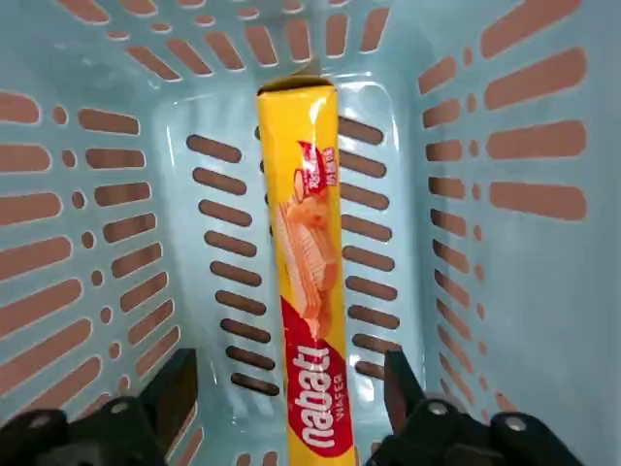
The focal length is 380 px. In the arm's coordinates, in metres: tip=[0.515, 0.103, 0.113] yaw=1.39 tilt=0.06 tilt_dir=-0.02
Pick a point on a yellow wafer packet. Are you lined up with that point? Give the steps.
Yellow wafer packet: at (306, 292)
Where the gripper would land: (293, 345)
Gap right in the picture ≈ 0.007 m
Gap up in the picture ≈ 0.026 m
Picture right, in the arm's axes = (cos(yaw), sin(yaw)) = (cos(1.39), sin(1.39)) = (0.180, 0.984)
Picture up, in the arm's axes = (-sin(yaw), cos(yaw)) = (-0.984, 0.180)
Move = gap right * picture right + gap up * picture up = 0.007 * (0.180, 0.984) + 0.026 * (-0.984, 0.180) = (-0.024, 0.012) m
New position = tip + move = (0.515, 0.103) + (-0.024, 0.012) = (0.491, 0.115) m
Distance to move = sqrt((-0.024)^2 + 0.012^2) = 0.027 m
Lined up (within 0.02 m)? 0.027 >= 0.02, so no
